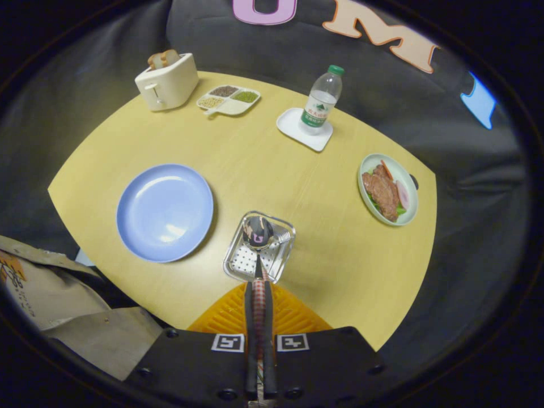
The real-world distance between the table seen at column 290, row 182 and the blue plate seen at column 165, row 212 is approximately 26.8cm.
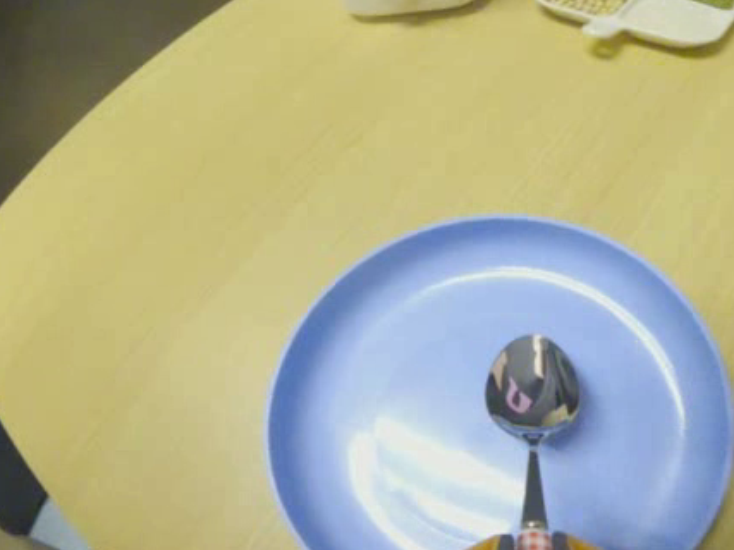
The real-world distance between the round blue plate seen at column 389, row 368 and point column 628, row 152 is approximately 20.2cm.
